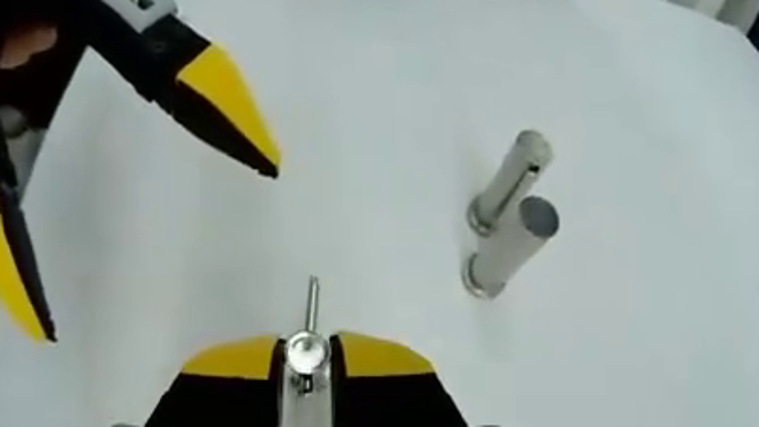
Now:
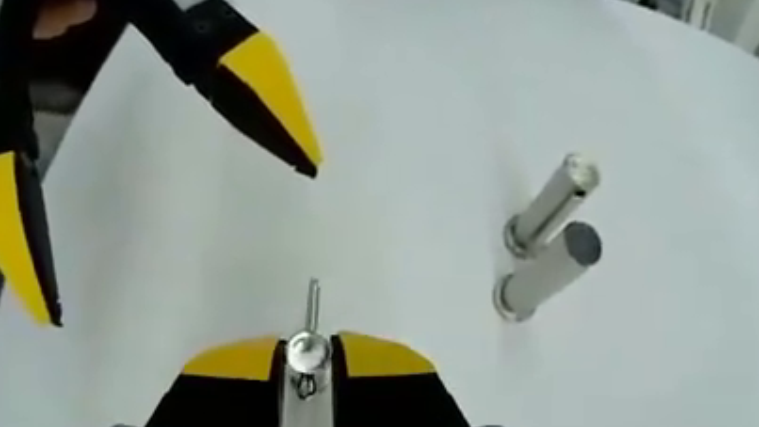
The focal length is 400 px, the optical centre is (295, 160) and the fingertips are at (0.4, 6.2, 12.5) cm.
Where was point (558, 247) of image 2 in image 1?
[516, 223]
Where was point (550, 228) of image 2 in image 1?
[510, 205]
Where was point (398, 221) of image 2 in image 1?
[363, 212]
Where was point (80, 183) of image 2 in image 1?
[57, 203]
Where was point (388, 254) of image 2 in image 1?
[358, 245]
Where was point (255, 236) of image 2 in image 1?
[231, 239]
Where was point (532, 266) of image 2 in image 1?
[494, 243]
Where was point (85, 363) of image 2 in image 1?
[82, 373]
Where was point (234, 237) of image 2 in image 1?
[211, 242]
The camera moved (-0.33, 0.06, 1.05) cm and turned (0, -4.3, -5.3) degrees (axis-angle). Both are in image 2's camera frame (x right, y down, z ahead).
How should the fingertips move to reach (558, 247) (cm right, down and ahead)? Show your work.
Same point in image 1: (516, 223)
Lens distortion: too large to triangulate
Depth by eye ≈ 12.4 cm
Right of the camera ≈ 9.9 cm
Down from the camera ≈ 3.3 cm
Offset = (right, down, depth) - fingertips = (9.9, 3.3, 12.4) - (0.4, 6.2, 12.5) = (9.5, -2.9, -0.1) cm
Between the fingers? no
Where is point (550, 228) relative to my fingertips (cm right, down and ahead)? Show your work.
Same point in image 1: (510, 205)
Lens distortion: too large to triangulate
Depth by eye ≈ 16.2 cm
Right of the camera ≈ 12.3 cm
Down from the camera ≈ 3.3 cm
Offset = (right, down, depth) - fingertips = (12.3, 3.3, 16.2) - (0.4, 6.2, 12.5) = (11.9, -2.9, 3.7) cm
Between the fingers? no
